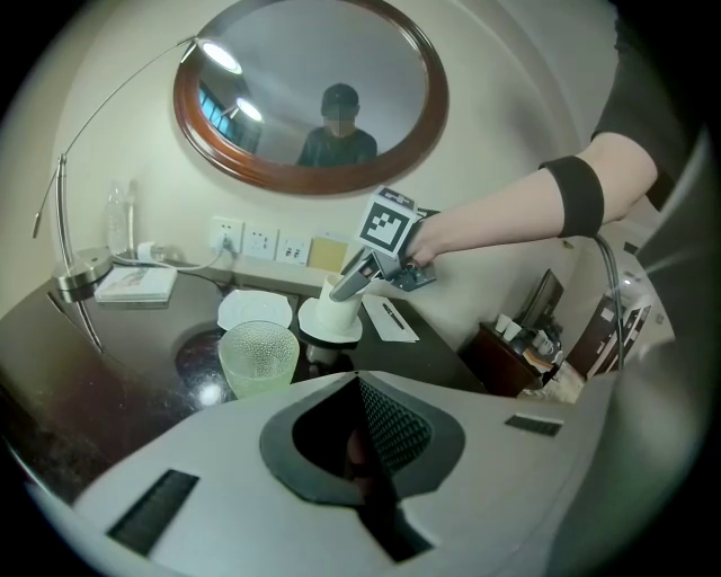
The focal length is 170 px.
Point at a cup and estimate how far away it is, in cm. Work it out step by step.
Pixel: (334, 316)
Endpoints: (319, 298), (357, 311)
Span in pixels = sqrt((357 - 319)^2 + (311 - 298)^2) = 40 px
Real span ≈ 7.7 cm
Depth = focal length * real span / span in pixels = 170 * 7.7 / 40 = 32.7 cm
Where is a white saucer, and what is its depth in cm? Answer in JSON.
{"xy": [241, 307], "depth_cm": 30.2}
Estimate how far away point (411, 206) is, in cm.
21.5
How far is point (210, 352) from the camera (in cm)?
20.0
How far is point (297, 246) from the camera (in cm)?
45.7
